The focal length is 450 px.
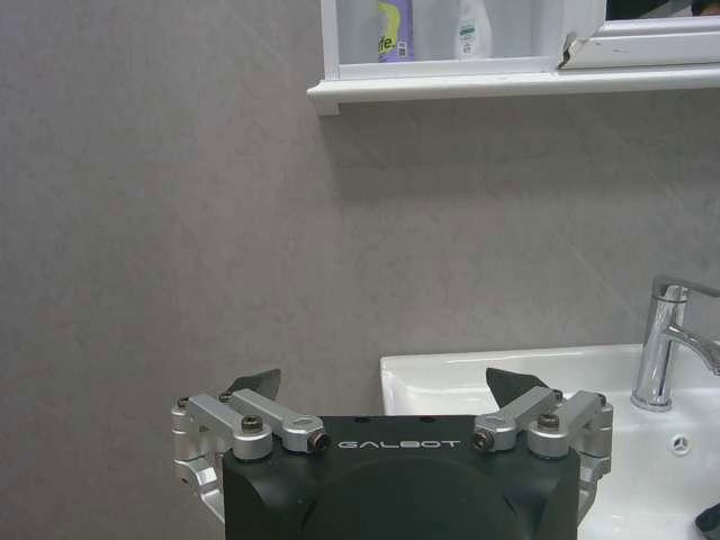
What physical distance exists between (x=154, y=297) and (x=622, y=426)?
0.70 metres

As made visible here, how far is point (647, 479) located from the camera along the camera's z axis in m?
0.59

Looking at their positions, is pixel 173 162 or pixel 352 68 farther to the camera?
pixel 173 162

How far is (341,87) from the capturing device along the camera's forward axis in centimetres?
50.3

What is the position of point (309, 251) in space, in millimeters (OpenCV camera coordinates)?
(-79, -38, 668)

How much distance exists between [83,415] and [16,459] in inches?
5.70

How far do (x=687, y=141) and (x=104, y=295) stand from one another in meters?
0.90

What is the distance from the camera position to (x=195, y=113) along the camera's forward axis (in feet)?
2.06

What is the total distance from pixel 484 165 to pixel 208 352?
51.0 cm

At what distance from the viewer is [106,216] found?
0.66m

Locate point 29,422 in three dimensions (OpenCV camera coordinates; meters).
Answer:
(-0.547, 0.240, 0.719)

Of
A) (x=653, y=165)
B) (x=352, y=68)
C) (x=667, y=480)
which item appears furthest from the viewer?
(x=653, y=165)

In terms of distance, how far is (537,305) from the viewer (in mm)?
687

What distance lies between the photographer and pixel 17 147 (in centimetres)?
63.4

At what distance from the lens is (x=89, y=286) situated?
675 mm

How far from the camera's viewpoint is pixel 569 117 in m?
0.63

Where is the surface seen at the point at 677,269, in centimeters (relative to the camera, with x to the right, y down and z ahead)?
(48.5, -1.1, 67.4)

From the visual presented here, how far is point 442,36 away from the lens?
60.6 centimetres

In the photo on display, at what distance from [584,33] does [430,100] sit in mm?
198

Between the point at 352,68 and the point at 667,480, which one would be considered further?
the point at 667,480

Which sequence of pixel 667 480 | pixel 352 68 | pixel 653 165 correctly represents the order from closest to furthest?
pixel 352 68 → pixel 667 480 → pixel 653 165

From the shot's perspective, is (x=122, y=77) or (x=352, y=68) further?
(x=122, y=77)

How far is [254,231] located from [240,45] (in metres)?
0.26
